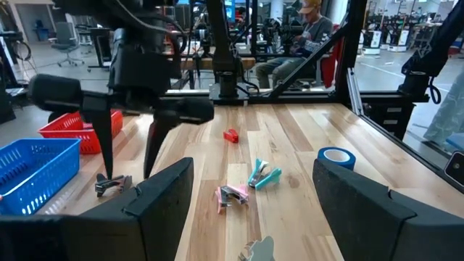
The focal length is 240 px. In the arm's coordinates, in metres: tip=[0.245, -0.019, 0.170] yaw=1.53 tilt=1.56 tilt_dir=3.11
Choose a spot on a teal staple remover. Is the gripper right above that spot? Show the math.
Teal staple remover: at (262, 177)
Where the gripper would land: below the picture
Gap right in the picture ≈ 0.035 m
Gap up in the picture ≈ 0.244 m
Picture right, in the arm's axes = (cos(yaw), sin(yaw)) = (cos(1.53), sin(1.53)) = (0.041, 0.999)
Picture up, in the arm's axes = (-sin(yaw), cos(yaw)) = (-0.999, 0.041)
Move = gap right * picture right + gap up * picture up = 0.035 * (0.041, 0.999) + 0.244 * (-0.999, 0.041) = (-0.242, 0.045) m
New position = tip + move = (0.245, -0.019) + (-0.242, 0.045) = (0.003, 0.026) m
Length of the move = sqrt((-0.242)^2 + 0.045^2) = 0.246 m
Lined up (within 0.02 m)? 0.246 >= 0.02, so no
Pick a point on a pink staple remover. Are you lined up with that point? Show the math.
Pink staple remover: at (228, 191)
Where the gripper would land: below the picture
Gap right in the picture ≈ -0.020 m
Gap up in the picture ≈ 0.198 m
Picture right, in the arm's axes = (cos(yaw), sin(yaw)) = (cos(1.53), sin(1.53)) = (0.041, 0.999)
Picture up, in the arm's axes = (-sin(yaw), cos(yaw)) = (-0.999, 0.041)
Move = gap right * picture right + gap up * picture up = -0.020 * (0.041, 0.999) + 0.198 * (-0.999, 0.041) = (-0.199, -0.012) m
New position = tip + move = (0.245, -0.019) + (-0.199, -0.012) = (0.046, -0.031) m
Length of the move = sqrt((-0.199)^2 + (-0.012)^2) = 0.199 m
Lined up (within 0.02 m)? 0.199 >= 0.02, so no
